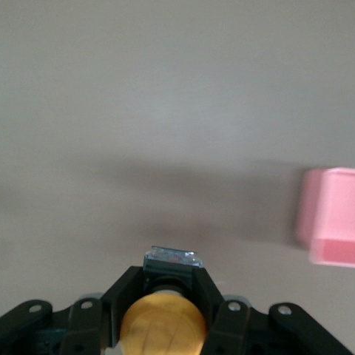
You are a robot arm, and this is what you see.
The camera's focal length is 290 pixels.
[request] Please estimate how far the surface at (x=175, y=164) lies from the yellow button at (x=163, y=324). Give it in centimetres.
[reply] roughly 26.3 centimetres
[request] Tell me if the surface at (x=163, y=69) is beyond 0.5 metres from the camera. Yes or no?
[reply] No
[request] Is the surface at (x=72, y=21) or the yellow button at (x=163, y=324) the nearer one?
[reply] The yellow button at (x=163, y=324) is the nearer one.
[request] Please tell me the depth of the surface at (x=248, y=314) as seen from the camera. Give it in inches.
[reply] The surface at (x=248, y=314) sits about 4.2 inches away.
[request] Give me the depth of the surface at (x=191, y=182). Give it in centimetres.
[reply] I'd say 37.6 centimetres.
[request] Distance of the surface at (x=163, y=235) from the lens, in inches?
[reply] The surface at (x=163, y=235) sits about 15.2 inches away.
